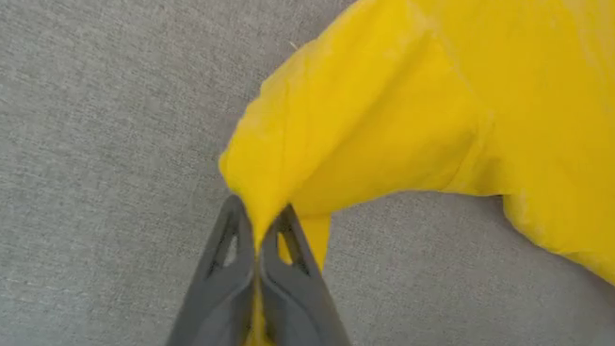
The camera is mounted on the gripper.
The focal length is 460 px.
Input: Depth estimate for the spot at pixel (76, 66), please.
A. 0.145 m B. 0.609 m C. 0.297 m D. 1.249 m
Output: A
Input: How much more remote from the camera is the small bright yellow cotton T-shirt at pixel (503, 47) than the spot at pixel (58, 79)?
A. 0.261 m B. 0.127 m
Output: B
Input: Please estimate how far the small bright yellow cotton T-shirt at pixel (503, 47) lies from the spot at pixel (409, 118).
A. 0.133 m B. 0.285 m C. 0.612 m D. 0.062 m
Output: A
